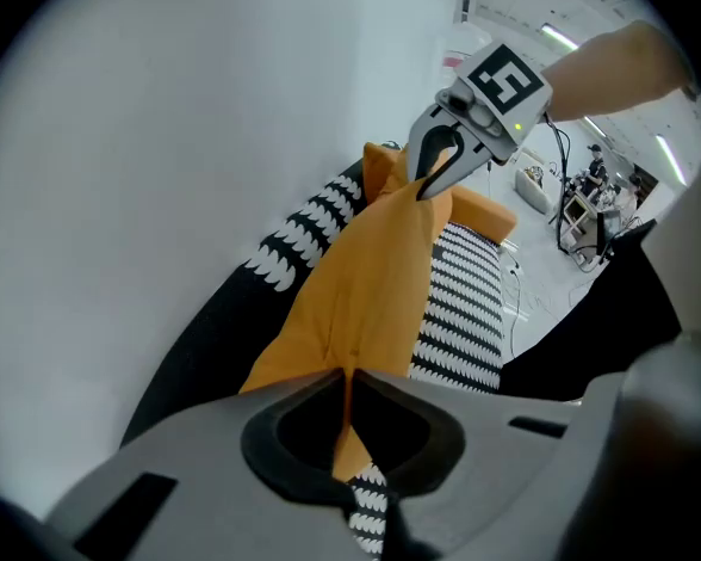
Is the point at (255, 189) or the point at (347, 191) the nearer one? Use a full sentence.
Of the point at (255, 189) and the point at (347, 191), the camera is closer to the point at (255, 189).
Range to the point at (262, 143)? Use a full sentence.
The point at (262, 143) has a depth from the camera of 192 mm.
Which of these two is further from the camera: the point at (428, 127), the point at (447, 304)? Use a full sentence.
Of the point at (428, 127) and the point at (447, 304), the one with the larger depth is the point at (447, 304).
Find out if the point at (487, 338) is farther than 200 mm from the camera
yes
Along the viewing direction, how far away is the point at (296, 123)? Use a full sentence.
The point at (296, 123) appears at a camera distance of 220 mm.
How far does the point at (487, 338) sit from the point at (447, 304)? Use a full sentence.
The actual distance between the point at (447, 304) and the point at (487, 338) is close to 182 mm.
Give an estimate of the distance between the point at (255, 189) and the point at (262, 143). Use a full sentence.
The segment joining the point at (255, 189) and the point at (262, 143) has a length of 63 mm.
